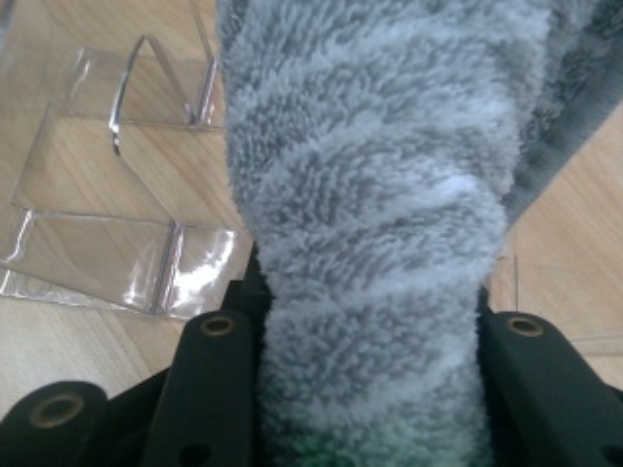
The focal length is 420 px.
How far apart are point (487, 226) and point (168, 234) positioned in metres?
0.175

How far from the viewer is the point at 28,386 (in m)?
0.189

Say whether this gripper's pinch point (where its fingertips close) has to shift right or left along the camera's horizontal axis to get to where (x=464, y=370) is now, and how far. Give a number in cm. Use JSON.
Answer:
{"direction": "right", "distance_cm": 1.7}

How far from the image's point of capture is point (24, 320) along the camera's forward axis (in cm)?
19.7

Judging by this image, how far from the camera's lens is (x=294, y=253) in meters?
0.069

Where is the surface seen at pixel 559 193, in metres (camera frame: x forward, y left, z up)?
(0.217, -0.127, 0.020)

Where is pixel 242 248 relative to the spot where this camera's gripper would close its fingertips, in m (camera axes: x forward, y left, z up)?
(0.095, 0.042, -0.001)

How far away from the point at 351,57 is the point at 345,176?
0.017 metres

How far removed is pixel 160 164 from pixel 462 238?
0.191m

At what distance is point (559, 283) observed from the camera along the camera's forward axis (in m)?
0.203

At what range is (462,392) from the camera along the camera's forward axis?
6.7 centimetres

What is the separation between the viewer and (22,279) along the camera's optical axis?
0.203m

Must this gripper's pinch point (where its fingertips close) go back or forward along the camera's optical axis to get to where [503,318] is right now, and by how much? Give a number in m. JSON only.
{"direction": "back", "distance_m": 0.037}

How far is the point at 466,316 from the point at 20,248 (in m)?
0.220

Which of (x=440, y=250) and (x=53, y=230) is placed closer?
(x=440, y=250)

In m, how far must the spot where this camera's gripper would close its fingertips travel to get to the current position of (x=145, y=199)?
0.141

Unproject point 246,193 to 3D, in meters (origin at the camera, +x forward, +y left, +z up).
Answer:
(0.072, 0.011, 0.007)

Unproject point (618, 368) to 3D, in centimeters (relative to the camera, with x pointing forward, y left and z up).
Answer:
(19.2, -13.9, -6.1)

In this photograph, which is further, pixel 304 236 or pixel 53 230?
pixel 53 230

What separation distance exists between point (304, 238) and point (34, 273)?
0.631 feet

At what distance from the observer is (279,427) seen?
6.9 cm

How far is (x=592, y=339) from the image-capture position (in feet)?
0.642

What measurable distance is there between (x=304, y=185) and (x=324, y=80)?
1.6 cm

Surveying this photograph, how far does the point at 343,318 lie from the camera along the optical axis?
0.065m

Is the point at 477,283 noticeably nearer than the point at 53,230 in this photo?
Yes
